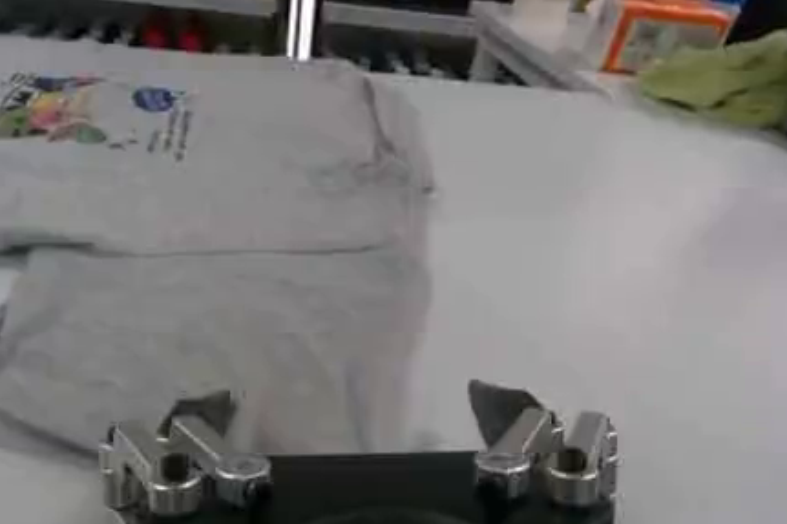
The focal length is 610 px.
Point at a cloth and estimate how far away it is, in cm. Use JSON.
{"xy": [731, 81], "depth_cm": 67.2}
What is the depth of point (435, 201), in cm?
40.9
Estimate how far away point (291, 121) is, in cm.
48.8
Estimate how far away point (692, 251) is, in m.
0.40
